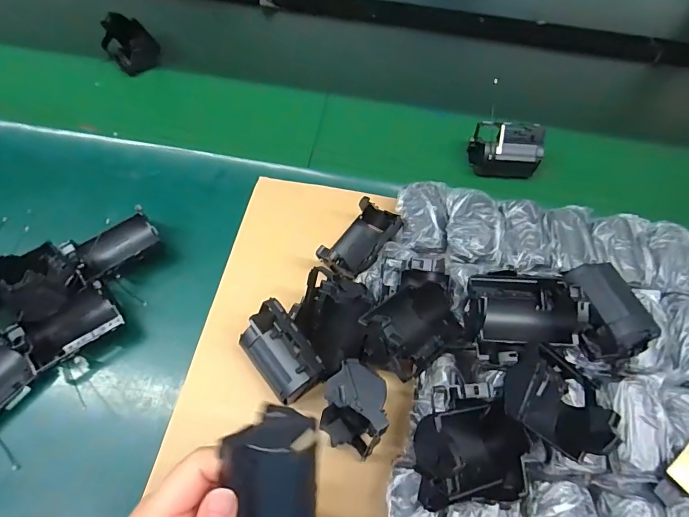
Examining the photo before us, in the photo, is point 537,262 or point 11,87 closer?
point 537,262

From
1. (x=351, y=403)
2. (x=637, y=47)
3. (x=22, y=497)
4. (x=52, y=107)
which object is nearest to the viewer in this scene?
(x=351, y=403)

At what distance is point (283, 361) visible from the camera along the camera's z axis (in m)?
0.307

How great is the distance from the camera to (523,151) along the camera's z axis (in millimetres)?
431

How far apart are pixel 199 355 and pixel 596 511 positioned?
0.309 meters

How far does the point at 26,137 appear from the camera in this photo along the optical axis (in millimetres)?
450

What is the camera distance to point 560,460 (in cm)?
28.7

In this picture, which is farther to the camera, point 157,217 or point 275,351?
point 157,217

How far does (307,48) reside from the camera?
0.661m

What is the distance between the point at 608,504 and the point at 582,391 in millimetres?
71

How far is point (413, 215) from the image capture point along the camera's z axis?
0.367 metres

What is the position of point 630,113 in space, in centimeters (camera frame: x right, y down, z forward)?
(71.4, -36.1, 103.5)

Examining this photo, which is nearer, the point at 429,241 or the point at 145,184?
the point at 429,241

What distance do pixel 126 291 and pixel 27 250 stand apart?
0.091m

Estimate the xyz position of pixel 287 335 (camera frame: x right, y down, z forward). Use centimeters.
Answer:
(-4.3, 5.8, 31.1)

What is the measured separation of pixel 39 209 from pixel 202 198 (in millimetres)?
160

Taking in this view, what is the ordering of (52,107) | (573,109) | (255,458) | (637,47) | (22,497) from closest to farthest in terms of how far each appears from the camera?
1. (255,458)
2. (22,497)
3. (637,47)
4. (52,107)
5. (573,109)

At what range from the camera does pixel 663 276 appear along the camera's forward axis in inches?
13.67

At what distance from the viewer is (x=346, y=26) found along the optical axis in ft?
2.130

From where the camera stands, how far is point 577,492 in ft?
0.888

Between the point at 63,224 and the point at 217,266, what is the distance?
157 millimetres

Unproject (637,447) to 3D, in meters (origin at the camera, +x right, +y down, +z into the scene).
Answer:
(0.203, 0.131, 0.287)

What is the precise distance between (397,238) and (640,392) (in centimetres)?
21.4
